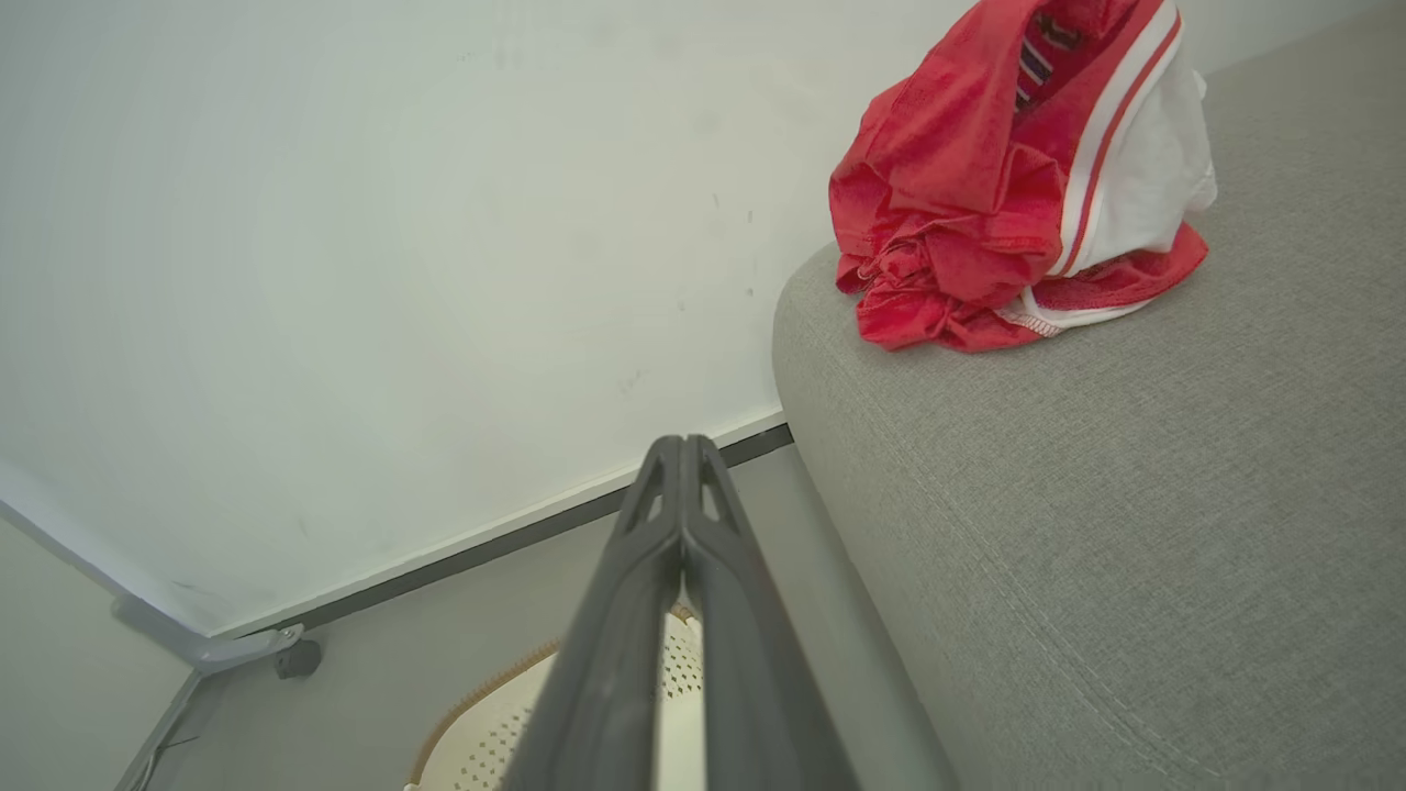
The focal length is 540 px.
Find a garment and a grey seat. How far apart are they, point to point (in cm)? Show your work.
Garment: at (1023, 177), depth ≈ 25.0 cm
Grey seat: at (1115, 490), depth ≈ 21.6 cm
Offset across the image ≈ 14.8 cm
Depth offset = 25.0 - 21.6 = 3.4 cm
Total distance = sqrt(offset across the image^2 + depth offset^2) = sqrt(14.8^2 + 3.4^2) = 15.2 cm
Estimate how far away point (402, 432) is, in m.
0.735
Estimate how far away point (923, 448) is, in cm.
29.6
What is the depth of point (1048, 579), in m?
0.218
